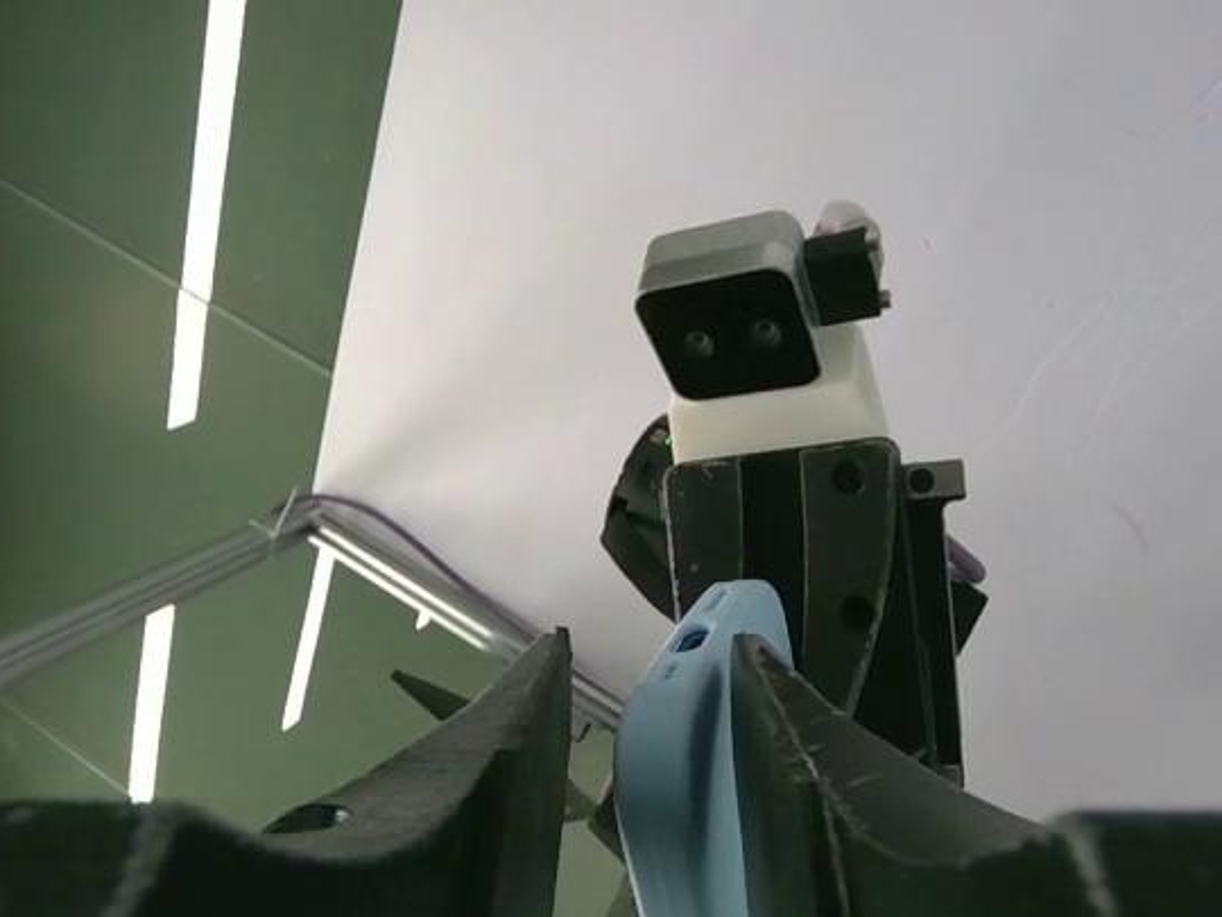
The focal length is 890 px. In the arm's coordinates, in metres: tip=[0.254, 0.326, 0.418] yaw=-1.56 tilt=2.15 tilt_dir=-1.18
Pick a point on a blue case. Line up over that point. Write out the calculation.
Blue case: pixel (707, 770)
Spot straight below the gripper: (679, 670)
Error right in the picture: about -0.011 m (measured parallel to the ground, though from here the point appears right of the landing spot)
Error up in the picture: about -0.001 m
Picture right, in the arm's axes = (cos(yaw), sin(yaw)) = (cos(-1.56), sin(-1.56)) = (0.011, -1.000)
Picture up, in the arm's axes = (-sin(yaw), cos(yaw)) = (1.000, 0.011)
Move = error right * picture right + error up * picture up = -0.011 * (0.011, -1.000) + (-0.001) * (1.000, 0.011) = (-0.001, 0.011) m
Goal = tip + move = (0.254, 0.326) + (-0.001, 0.011) = (0.253, 0.337) m
Distance to move = sqrt((-0.001)^2 + 0.011^2) = 0.011 m
Lined up before moving (within 0.02 m)? 0.011 < 0.02, so yes
